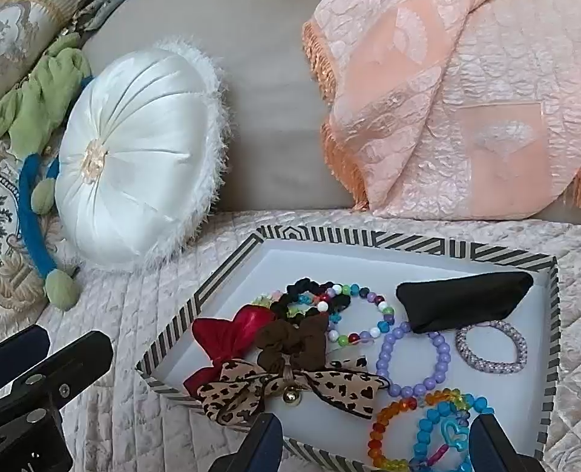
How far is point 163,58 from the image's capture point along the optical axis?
522mm

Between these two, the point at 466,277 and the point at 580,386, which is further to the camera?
the point at 466,277

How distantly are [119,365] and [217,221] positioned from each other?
0.30 meters

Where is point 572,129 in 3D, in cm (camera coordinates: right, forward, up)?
(28.1, 30.4, 13.4)

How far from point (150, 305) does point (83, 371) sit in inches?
13.93

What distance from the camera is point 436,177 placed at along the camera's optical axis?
0.43 metres

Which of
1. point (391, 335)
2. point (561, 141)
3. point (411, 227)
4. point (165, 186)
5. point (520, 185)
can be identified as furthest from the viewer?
point (165, 186)

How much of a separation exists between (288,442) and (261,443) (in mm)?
138

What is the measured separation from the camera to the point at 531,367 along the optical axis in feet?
0.73

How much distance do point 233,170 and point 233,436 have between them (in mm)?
446

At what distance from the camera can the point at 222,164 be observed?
51.0 centimetres

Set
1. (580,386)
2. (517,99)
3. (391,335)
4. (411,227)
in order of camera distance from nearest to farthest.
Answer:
(580,386), (391,335), (517,99), (411,227)

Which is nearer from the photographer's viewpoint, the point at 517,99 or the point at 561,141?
the point at 561,141

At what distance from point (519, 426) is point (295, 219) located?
43.0 cm

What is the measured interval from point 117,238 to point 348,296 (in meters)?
0.37

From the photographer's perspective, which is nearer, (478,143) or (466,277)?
(466,277)

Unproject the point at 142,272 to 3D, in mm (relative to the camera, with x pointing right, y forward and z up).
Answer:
(-231, 549, -45)

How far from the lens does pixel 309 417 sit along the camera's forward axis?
252mm

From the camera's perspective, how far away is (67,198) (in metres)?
0.59

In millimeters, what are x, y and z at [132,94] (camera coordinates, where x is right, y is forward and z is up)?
(-243, 505, 224)

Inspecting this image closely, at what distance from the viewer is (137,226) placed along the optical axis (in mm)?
508

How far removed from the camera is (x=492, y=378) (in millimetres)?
230

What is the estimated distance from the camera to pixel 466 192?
1.347ft
